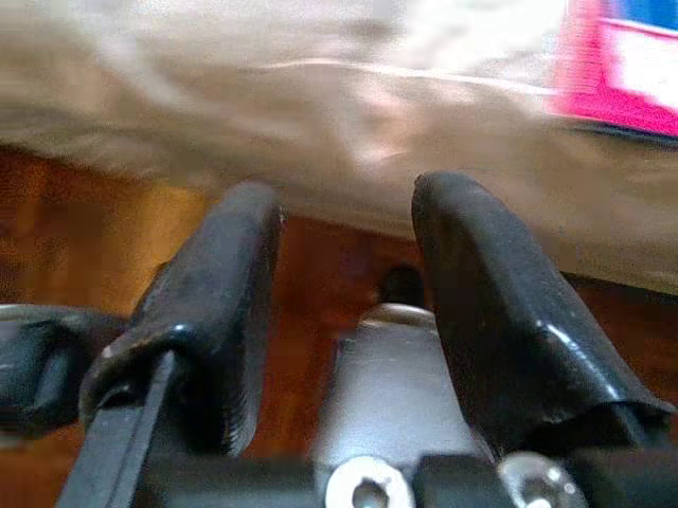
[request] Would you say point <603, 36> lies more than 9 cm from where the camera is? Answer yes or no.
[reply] yes
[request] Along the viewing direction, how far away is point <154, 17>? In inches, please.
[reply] approximately 10.5 in
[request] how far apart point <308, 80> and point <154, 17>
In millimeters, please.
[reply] approximately 108 mm
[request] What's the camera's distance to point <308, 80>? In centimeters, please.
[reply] approximately 26.2 cm
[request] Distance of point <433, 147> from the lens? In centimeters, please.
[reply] approximately 26.2 cm
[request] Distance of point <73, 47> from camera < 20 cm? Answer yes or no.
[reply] no
